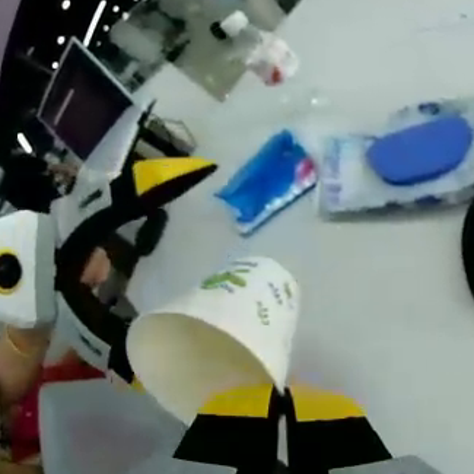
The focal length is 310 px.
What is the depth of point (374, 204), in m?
0.269
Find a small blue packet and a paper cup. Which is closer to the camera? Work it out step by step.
Small blue packet: at (279, 174), depth ≈ 37.3 cm
Paper cup: at (242, 342), depth ≈ 10.6 cm
Comparison: 10.6 < 37.3
Answer: paper cup
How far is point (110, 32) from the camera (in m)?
3.423
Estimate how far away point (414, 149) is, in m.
0.260
